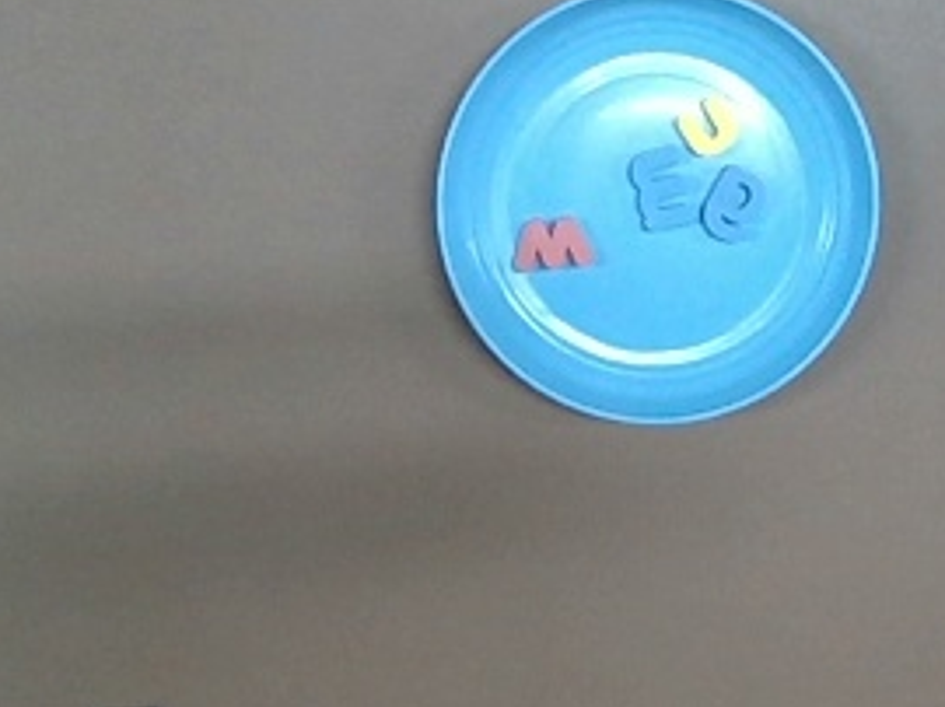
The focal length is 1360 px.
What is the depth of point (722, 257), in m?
0.623
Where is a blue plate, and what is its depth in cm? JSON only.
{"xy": [659, 173], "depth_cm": 61.9}
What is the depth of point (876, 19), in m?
0.623
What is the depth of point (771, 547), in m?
0.645
